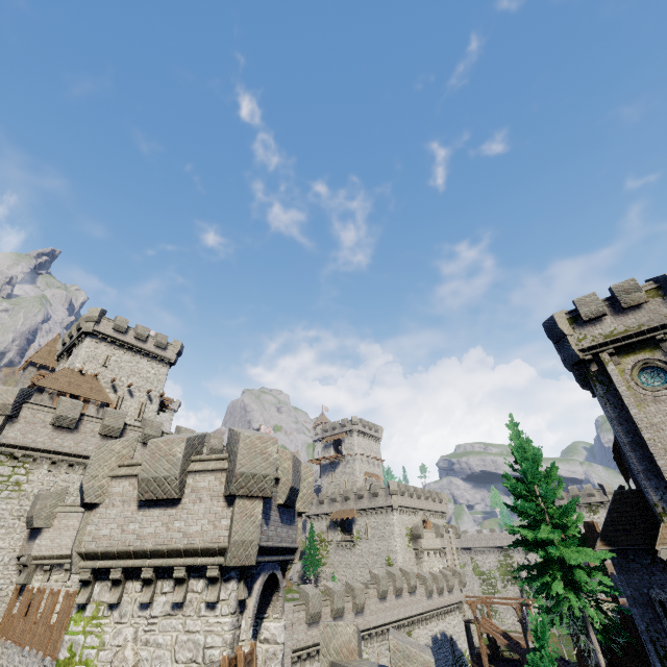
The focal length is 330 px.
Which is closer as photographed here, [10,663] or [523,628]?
[10,663]

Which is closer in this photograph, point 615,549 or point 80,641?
point 80,641

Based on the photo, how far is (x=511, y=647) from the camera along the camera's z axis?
44750 mm

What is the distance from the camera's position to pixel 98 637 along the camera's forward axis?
924 centimetres

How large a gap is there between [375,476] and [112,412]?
5761cm

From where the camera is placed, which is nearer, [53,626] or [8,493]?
[53,626]

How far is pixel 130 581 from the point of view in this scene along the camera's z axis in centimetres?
986

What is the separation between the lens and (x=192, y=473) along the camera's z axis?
425 inches

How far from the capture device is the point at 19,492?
2072 cm

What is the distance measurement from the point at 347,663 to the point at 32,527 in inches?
751

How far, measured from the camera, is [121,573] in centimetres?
973

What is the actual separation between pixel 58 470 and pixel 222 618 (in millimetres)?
20691

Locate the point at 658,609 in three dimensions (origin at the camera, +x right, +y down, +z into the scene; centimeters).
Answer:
(1766, 1499, 1814)

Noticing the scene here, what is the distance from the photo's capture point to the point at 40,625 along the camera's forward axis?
49.5 ft

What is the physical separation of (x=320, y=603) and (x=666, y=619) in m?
21.6

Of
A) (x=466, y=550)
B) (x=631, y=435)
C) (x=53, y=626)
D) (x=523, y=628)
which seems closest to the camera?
(x=53, y=626)

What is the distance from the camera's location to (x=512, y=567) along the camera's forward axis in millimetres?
68750

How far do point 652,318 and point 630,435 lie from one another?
24.3 feet

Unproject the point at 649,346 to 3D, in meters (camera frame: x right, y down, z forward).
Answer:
(19.65, 0.81, 20.72)

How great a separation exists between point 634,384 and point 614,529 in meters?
9.10

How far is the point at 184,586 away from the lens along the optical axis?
31.0ft

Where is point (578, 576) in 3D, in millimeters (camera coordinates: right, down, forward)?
(12729, 12621, 17297)

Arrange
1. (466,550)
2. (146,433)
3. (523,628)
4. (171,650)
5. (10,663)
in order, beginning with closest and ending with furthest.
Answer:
(171,650) → (10,663) → (146,433) → (523,628) → (466,550)
